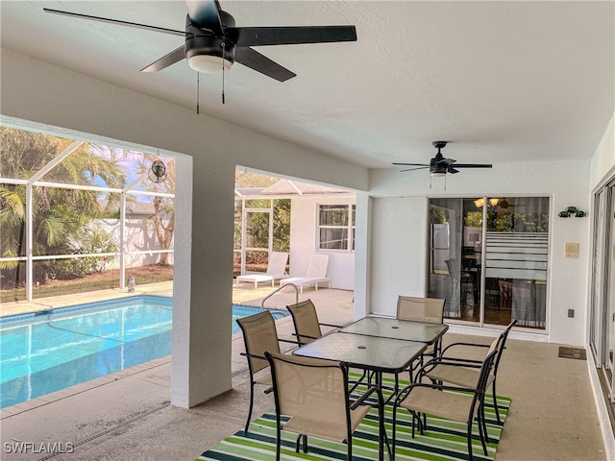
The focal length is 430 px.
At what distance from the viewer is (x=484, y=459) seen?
3.03m

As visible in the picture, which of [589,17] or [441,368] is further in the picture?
[441,368]

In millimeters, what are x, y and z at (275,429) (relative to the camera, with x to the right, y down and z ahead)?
(-251, 1556, 3393)

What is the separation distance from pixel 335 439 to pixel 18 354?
5453 millimetres

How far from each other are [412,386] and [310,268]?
8196 millimetres

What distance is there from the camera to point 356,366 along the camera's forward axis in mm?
2906

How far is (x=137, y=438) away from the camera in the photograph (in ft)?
10.6

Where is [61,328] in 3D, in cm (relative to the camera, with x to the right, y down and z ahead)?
(-403, 162, 713)

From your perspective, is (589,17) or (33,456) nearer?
(589,17)

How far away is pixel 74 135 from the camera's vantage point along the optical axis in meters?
2.95

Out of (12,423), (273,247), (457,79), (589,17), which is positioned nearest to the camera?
(589,17)

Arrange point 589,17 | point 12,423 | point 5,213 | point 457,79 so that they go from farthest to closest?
point 5,213 → point 12,423 → point 457,79 → point 589,17

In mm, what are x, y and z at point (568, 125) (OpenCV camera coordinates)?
(2429, -980, 4047)

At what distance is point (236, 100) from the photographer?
3461mm

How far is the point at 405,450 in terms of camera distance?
314 cm

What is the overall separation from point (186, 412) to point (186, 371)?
337mm

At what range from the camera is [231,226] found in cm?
419

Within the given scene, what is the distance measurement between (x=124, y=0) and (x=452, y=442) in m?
3.50

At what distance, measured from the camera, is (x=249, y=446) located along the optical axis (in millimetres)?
3150

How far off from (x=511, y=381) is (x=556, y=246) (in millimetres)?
2592

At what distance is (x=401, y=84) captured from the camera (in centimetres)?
302

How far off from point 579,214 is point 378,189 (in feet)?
10.0

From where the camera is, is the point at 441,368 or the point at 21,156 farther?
the point at 21,156
